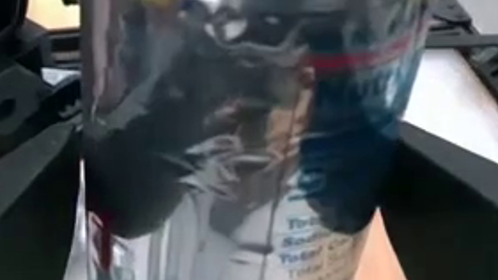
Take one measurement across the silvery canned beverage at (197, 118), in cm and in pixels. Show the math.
Real size ≈ 4.8 cm
Edges: (85, 118), (399, 118)
Size in the image = 399 - 85 = 314 px
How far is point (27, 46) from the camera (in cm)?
17.0
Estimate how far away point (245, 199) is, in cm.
8.2
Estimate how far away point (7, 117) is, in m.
0.160
